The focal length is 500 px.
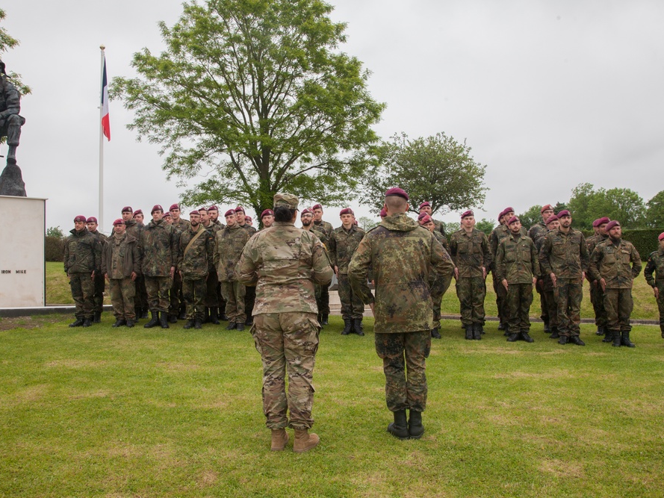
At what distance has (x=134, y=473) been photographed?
3.56 meters

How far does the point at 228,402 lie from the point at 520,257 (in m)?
6.31

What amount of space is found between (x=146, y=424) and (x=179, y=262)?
6.28m

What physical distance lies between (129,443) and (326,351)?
4047 mm

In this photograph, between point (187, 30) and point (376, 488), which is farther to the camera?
point (187, 30)

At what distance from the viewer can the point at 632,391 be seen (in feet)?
18.3

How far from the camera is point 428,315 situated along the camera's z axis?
4.40 metres

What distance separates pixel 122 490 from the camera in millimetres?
3323

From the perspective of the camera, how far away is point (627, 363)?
7.08 meters

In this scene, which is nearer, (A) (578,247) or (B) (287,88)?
(A) (578,247)

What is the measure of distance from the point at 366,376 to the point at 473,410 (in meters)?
1.64

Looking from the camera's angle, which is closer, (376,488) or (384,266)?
(376,488)

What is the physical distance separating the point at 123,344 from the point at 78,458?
4.71m

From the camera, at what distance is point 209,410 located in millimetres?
4941

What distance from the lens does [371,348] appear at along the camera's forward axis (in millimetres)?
8143

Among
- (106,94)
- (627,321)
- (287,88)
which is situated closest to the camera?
(627,321)

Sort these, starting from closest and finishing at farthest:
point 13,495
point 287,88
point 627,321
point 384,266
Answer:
1. point 13,495
2. point 384,266
3. point 627,321
4. point 287,88

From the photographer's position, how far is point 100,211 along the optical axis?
73.2 ft

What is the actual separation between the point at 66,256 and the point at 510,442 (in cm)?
960

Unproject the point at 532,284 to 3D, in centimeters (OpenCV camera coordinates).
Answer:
(371, 65, 923)

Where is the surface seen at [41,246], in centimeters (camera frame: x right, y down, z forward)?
(-695, -5, 1187)

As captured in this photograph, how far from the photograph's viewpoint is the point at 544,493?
10.8 feet

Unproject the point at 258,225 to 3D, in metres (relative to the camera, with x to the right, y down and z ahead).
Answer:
(-4.28, -1.40, 29.06)
